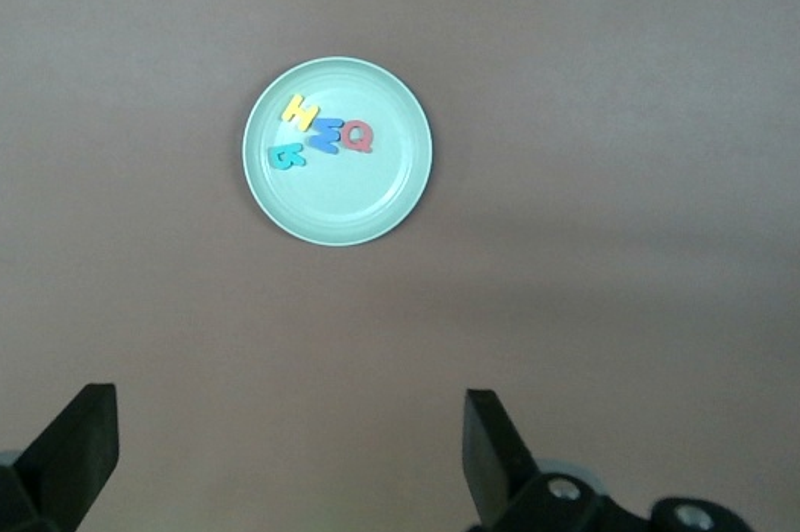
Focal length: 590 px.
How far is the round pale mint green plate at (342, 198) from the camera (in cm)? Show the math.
True span ≈ 20.0 cm
Edges: (271, 84), (404, 218)
Apparent span = √((404 − 271)² + (218 − 84)²) = 189 px
Depth = focal length × true span / apparent span = 590 × 20.0 / 189 = 62.4 cm
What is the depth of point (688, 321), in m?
0.671
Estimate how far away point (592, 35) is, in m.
0.631
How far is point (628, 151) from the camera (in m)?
0.646
